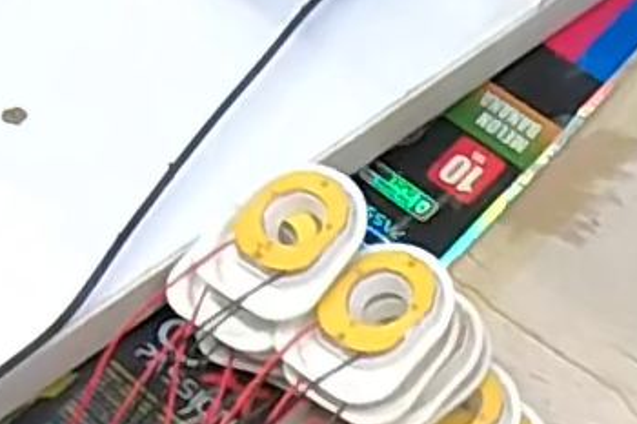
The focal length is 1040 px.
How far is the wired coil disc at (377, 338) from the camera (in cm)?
34.0
